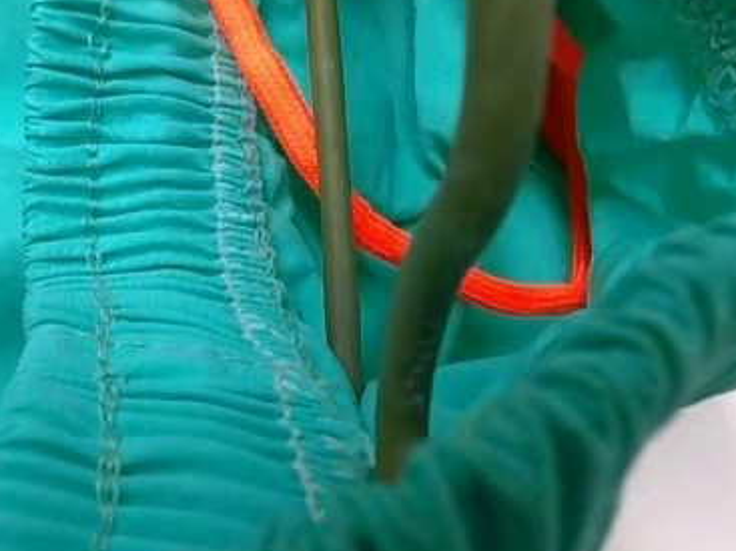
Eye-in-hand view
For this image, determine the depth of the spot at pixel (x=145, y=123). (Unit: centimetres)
9

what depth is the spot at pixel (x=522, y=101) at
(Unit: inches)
3

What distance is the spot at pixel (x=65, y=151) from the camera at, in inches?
4

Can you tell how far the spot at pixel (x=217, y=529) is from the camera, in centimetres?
8

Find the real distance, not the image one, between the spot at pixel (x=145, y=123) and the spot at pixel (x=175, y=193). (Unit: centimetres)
1

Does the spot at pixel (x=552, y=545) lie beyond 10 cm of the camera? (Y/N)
N

